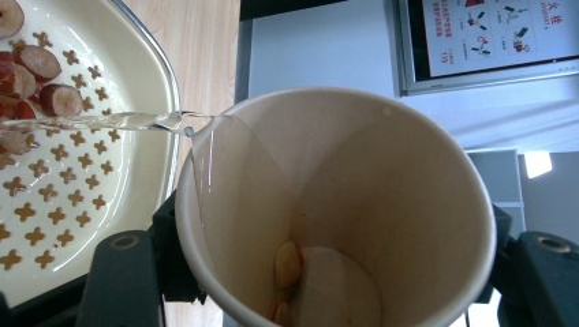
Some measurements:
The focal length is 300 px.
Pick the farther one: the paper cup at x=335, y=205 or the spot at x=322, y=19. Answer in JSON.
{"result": "spot at x=322, y=19"}

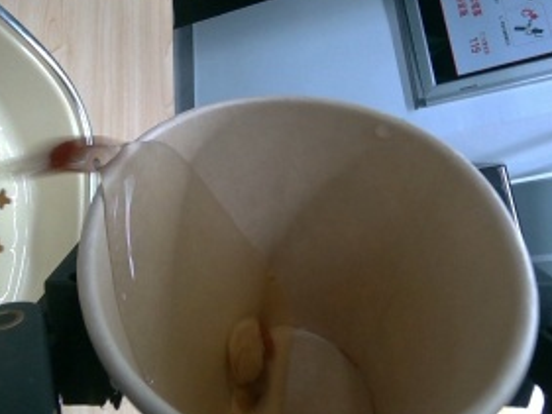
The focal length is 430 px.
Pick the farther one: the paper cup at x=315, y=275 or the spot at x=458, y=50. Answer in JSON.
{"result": "spot at x=458, y=50"}

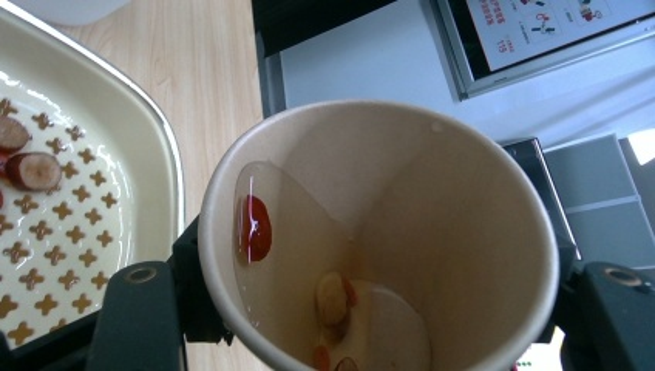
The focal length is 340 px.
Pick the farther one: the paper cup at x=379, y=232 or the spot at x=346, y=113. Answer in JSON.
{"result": "paper cup at x=379, y=232"}

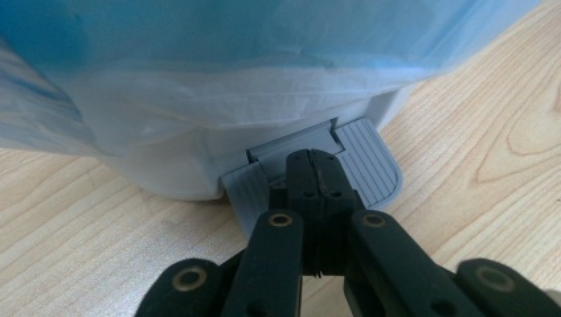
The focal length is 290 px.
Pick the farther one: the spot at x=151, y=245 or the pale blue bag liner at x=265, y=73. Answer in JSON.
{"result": "spot at x=151, y=245"}

